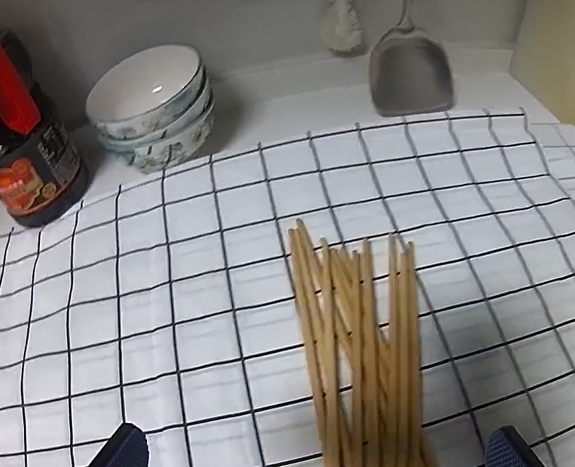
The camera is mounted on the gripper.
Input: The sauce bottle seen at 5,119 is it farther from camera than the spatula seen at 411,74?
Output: nope
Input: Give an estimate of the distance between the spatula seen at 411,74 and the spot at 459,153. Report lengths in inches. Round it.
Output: 4
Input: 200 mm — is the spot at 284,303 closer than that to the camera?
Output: nope
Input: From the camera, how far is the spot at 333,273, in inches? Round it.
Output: 13
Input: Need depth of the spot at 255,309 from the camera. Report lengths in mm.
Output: 311
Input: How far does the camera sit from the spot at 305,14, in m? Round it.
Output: 0.42
